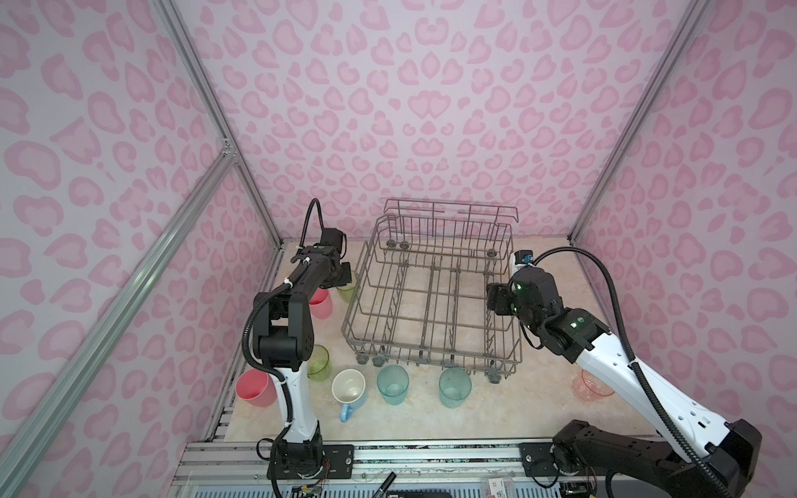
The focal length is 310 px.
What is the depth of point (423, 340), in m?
0.912
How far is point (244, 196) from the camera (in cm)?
105.0
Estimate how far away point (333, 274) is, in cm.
83.3
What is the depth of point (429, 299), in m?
1.006
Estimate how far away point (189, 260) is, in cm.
80.0
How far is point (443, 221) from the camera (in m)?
1.077
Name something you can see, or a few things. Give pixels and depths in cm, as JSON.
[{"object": "white blue ceramic mug", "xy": [346, 382], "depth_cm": 78.1}]
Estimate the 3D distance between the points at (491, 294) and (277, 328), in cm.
44.5
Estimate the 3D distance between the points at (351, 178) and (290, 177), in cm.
20.4
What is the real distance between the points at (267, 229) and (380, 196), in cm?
45.2
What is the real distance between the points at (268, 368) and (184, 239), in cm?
39.8
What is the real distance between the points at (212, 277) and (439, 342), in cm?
68.5
